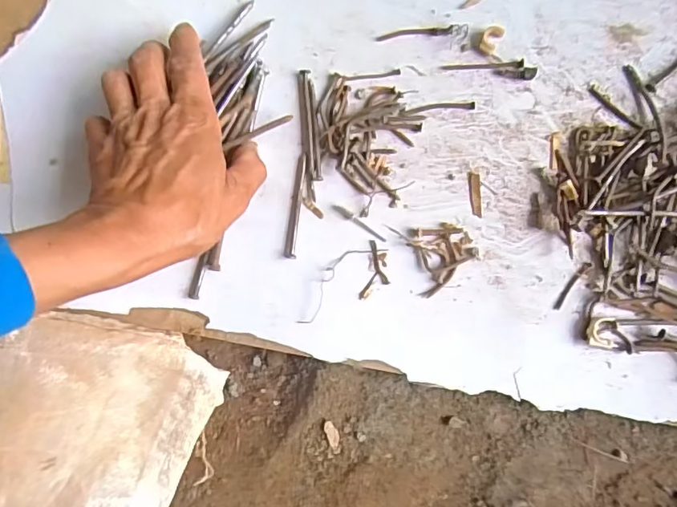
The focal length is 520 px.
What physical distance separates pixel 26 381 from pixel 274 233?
18.8 centimetres

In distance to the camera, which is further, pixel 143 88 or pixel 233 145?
pixel 233 145

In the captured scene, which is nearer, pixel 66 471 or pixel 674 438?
pixel 674 438

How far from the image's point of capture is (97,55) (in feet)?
1.25

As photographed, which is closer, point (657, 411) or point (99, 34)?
point (657, 411)

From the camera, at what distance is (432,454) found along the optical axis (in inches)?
14.47

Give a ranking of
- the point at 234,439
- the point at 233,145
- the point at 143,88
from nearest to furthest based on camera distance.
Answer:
the point at 143,88 → the point at 233,145 → the point at 234,439

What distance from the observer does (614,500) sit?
352 millimetres

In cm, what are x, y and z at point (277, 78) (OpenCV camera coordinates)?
(-4.4, -12.6, 37.3)

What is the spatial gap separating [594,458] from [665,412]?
0.181 feet

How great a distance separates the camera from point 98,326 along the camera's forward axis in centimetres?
35.3

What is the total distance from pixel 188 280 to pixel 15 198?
144mm

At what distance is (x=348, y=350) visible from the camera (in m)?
0.36

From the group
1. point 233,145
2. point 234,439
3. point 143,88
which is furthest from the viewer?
point 234,439

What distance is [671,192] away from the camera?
0.33 meters

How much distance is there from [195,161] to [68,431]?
0.22 metres

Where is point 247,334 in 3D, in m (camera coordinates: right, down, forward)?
(-0.065, 0.058, 0.371)

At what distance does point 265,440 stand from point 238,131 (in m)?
0.23

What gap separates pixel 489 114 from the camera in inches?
14.06

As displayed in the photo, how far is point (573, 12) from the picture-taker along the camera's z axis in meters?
0.35

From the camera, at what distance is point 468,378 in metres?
0.35

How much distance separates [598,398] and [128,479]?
346 mm

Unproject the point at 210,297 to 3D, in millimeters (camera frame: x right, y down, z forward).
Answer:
(-92, 31, 372)
